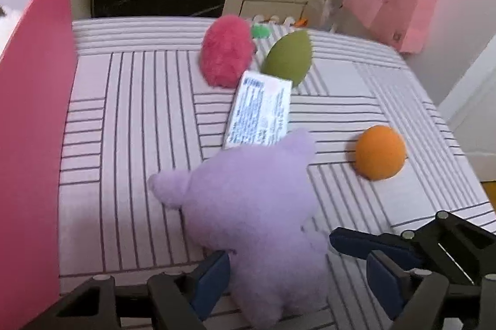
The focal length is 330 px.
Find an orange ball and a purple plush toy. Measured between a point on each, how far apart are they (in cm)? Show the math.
Orange ball: pixel (380, 152), depth ≈ 24.0 cm
Purple plush toy: pixel (257, 225), depth ≈ 16.4 cm
Difference across the image ≈ 9.3 cm
Depth difference = 24.0 - 16.4 = 7.6 cm
Straight-line distance = sqrt(difference across the image^2 + depth difference^2) = sqrt(9.3^2 + 7.6^2) = 12.0 cm
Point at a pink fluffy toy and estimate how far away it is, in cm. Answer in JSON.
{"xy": [226, 52], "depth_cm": 23.3}
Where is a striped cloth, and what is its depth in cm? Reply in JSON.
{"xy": [138, 173], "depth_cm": 19.7}
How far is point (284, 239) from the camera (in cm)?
16.7
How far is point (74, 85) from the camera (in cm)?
21.4
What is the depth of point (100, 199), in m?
0.18
